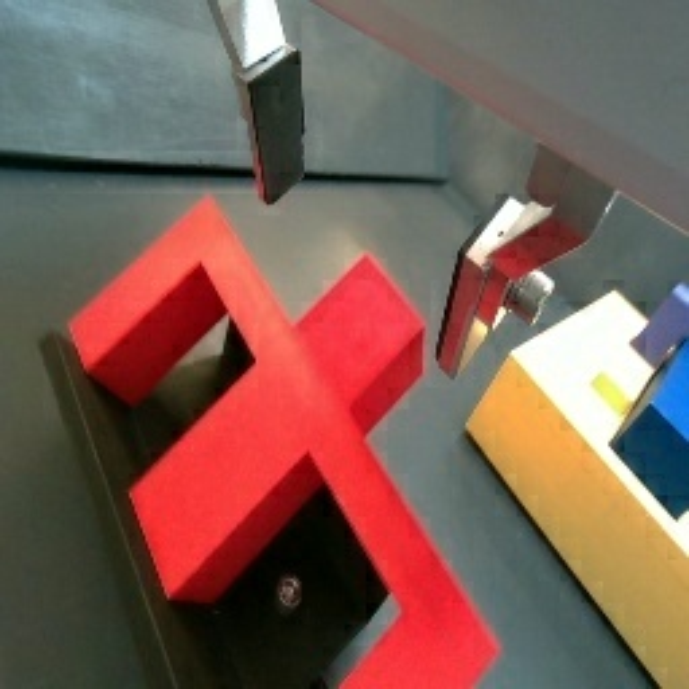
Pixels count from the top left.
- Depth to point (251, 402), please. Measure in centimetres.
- 13.7cm.
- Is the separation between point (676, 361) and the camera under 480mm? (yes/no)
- Yes.
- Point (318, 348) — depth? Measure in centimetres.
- 13.9cm.
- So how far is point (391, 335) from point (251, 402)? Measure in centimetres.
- 4.8cm.
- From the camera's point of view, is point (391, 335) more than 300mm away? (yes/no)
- No.
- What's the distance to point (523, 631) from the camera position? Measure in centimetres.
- 20.1cm.
